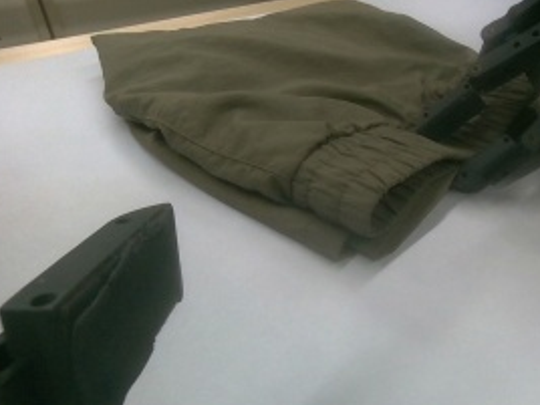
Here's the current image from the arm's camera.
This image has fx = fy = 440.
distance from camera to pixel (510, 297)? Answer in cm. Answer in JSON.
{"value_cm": 17.6}
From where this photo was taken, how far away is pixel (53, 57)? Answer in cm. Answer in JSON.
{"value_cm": 37.9}
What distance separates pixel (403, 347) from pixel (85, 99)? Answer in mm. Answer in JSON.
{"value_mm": 271}
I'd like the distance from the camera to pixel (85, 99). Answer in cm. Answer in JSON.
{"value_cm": 32.3}
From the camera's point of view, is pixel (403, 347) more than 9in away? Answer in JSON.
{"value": false}
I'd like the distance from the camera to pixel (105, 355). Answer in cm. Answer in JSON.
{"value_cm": 7.3}
